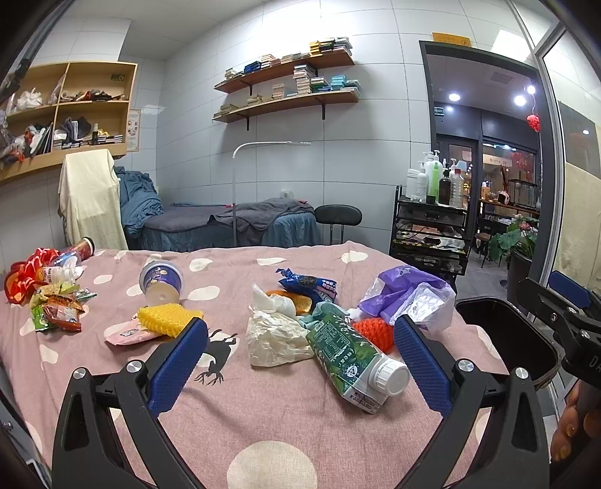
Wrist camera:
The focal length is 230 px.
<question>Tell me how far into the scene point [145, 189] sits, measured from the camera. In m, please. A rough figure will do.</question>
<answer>1.99 metres</answer>
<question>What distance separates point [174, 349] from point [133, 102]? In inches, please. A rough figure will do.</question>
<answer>135 inches</answer>
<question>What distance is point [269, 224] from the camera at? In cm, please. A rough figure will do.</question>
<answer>110 centimetres</answer>
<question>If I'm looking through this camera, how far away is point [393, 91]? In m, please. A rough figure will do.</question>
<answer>1.15 metres</answer>
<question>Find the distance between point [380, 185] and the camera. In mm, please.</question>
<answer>1398 millimetres</answer>
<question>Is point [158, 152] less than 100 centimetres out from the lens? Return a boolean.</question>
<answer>false</answer>
